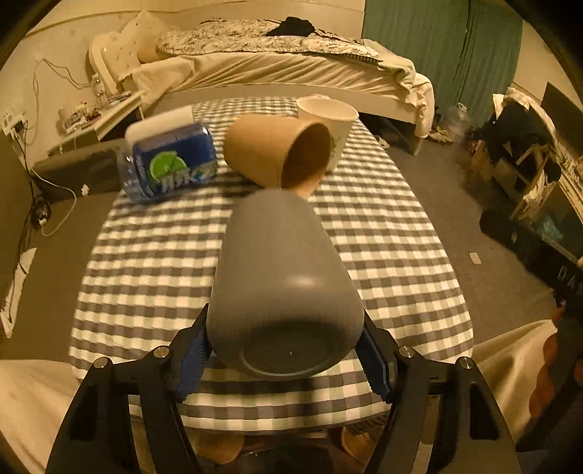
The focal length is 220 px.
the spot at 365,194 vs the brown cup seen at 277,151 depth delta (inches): 3.0
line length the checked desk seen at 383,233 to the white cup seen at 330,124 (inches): 4.9
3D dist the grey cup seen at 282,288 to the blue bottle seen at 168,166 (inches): 7.8
